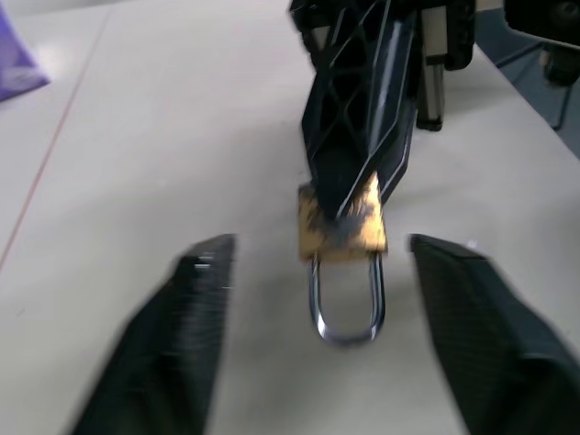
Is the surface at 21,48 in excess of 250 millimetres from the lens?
Yes.
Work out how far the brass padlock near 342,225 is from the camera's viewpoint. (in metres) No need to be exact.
Roughly 0.10 metres from the viewpoint.
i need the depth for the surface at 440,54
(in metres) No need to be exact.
0.12 metres, roughly.
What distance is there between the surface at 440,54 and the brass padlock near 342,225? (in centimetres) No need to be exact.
I'd say 7 centimetres.
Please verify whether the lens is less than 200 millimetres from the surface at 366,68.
Yes.
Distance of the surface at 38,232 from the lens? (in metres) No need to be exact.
0.23 metres or so.
